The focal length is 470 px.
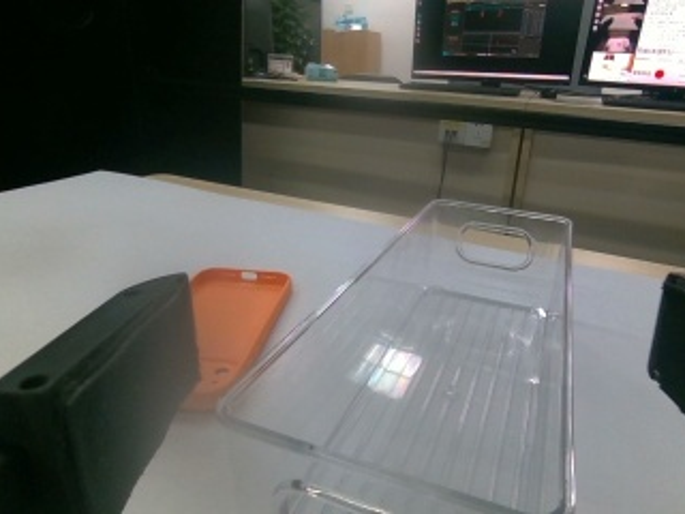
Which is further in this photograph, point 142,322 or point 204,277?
point 204,277

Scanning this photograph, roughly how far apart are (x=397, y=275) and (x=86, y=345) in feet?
0.74

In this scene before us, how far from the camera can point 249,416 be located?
0.15 meters

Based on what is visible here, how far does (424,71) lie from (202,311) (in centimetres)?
177.5

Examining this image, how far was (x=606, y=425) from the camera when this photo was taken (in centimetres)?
23.1

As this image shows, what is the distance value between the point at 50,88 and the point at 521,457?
5.106ft

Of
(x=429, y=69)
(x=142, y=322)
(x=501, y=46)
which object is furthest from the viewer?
(x=429, y=69)

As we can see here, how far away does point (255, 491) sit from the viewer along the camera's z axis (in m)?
0.14

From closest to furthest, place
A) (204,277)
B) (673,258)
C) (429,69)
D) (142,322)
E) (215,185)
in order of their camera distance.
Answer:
(142,322) → (204,277) → (215,185) → (673,258) → (429,69)

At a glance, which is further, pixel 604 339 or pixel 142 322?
pixel 604 339

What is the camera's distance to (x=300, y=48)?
245.5 centimetres

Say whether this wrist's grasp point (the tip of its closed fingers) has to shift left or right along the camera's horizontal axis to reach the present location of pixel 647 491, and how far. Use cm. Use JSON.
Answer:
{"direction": "right", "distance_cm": 11.7}

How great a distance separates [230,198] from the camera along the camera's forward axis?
59.0 centimetres

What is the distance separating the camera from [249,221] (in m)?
0.51

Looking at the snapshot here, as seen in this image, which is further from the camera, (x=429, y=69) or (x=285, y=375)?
(x=429, y=69)

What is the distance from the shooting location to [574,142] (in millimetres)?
1380

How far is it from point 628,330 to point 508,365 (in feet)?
0.36

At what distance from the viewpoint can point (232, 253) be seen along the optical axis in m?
0.43

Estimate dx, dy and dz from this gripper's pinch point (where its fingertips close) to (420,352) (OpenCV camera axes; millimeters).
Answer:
(31, 53, 178)

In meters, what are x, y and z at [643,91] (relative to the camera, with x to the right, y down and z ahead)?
(1.027, -0.568, 1.500)

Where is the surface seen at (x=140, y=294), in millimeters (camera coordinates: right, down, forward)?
(-35, 6, 83)

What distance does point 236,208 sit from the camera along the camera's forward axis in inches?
21.83

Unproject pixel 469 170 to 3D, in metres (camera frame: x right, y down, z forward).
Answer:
(0.430, -0.292, 1.536)

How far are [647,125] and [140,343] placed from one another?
1.16 meters

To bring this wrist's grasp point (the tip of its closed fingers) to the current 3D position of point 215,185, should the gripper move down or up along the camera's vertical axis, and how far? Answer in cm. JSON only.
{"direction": "up", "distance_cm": 11.5}

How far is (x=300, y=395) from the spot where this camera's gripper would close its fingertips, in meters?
0.10

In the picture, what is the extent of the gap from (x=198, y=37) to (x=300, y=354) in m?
1.47
